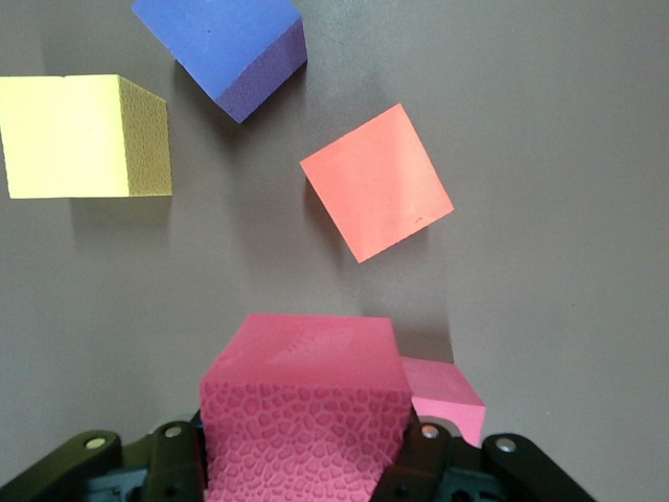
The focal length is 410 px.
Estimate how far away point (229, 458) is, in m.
0.117
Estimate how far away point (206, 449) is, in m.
0.119
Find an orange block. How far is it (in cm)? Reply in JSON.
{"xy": [376, 195], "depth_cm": 21.2}
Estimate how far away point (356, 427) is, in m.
0.113
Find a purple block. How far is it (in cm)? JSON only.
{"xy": [235, 47], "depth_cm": 19.9}
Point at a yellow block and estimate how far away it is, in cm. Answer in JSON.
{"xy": [84, 135], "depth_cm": 20.4}
